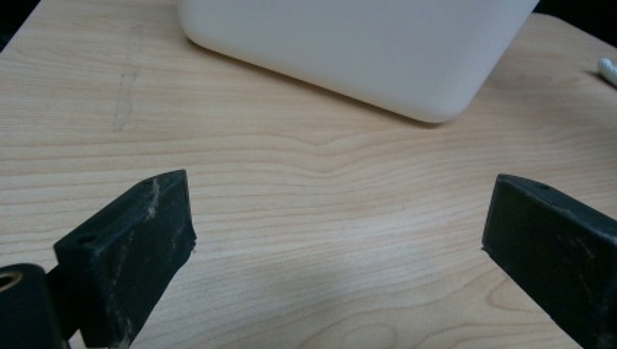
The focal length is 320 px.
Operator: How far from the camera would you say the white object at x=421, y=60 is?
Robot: Depth: 213 mm.
